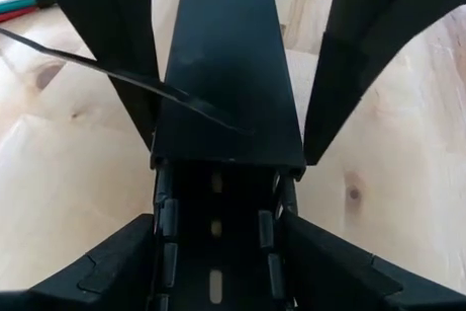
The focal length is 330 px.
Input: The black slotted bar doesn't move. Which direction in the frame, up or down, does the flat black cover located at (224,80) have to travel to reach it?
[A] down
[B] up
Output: A
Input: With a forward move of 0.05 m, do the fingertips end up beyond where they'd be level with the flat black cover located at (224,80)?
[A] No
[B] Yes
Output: B
